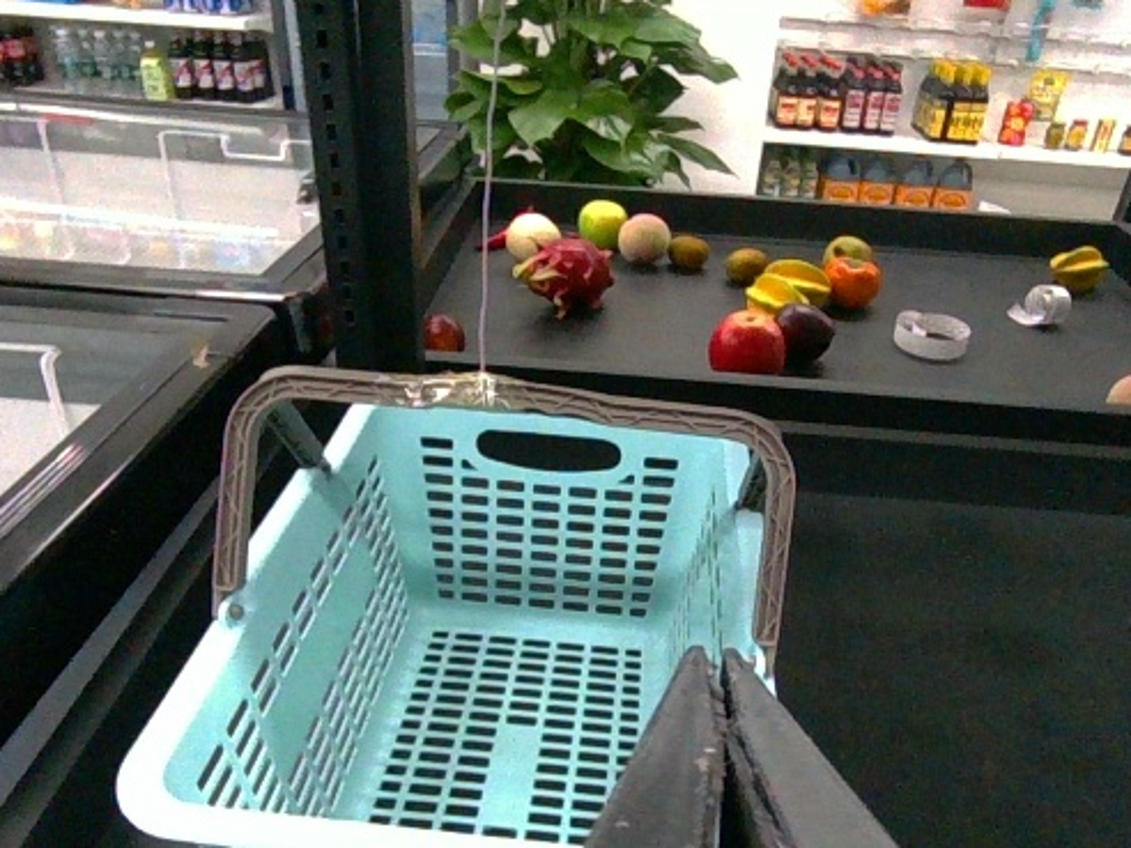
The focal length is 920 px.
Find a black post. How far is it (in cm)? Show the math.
Position in the image: (352, 145)
Opposite edges: (312, 156), (414, 151)
Size in pixels = √((414 − 312)² + (156 − 151)²) = 102 px
Physical size ≈ 9.3 cm
Depth = focal length × physical size ÷ size in pixels = 920 × 9.3 ÷ 102 = 83.9 cm
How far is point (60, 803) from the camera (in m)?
0.53
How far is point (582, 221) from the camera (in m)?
1.55
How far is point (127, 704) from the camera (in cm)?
59.6
